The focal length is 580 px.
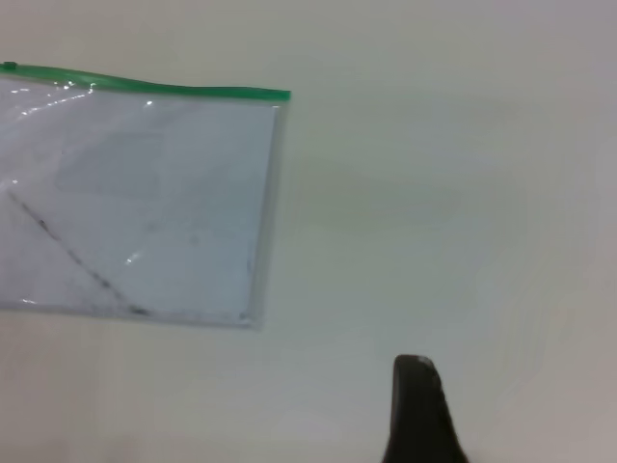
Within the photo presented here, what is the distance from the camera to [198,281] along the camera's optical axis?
1.645ft

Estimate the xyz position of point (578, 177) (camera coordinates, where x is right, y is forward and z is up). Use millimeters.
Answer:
(245, 526, 53)

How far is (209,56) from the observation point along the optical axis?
1.935 ft

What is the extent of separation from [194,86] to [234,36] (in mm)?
71

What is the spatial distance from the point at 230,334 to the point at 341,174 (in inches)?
6.89

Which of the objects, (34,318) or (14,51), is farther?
(14,51)

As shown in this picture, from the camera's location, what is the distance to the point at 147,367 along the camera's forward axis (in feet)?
1.564

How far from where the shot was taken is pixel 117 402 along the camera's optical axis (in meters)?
0.468

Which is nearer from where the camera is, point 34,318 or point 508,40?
point 34,318

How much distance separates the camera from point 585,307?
48.2cm

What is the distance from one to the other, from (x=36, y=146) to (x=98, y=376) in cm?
23.1

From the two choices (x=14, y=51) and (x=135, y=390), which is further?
(x=14, y=51)

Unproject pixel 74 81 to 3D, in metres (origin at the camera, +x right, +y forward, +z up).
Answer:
(-0.225, 0.583, 0.153)

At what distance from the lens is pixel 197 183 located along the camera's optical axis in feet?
1.759

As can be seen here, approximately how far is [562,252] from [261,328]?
0.262 meters

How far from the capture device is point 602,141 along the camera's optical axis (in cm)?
53.9

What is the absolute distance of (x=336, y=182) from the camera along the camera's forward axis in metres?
0.532

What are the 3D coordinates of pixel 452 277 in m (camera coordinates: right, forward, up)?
(0.126, 0.495, -0.034)

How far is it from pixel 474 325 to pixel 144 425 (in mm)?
275

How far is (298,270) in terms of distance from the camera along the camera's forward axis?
1.647ft

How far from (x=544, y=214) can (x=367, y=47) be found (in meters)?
0.235
